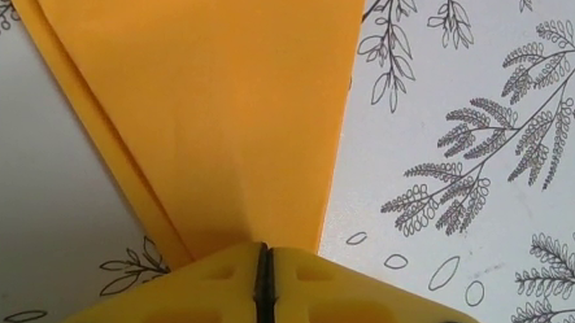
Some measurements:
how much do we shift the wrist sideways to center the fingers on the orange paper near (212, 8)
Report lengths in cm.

1 left

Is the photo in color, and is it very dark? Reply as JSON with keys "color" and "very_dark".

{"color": true, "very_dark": false}

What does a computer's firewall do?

A firewall monitors network traffic and blocks connections that its rules don't allow.

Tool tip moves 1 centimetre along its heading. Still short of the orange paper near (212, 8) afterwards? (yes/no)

Yes.

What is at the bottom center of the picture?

It is a yellow gripper with a dark gap between its two fingers.

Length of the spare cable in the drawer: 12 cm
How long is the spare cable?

The spare cable is 12 cm long.

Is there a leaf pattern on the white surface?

Yes, there is.

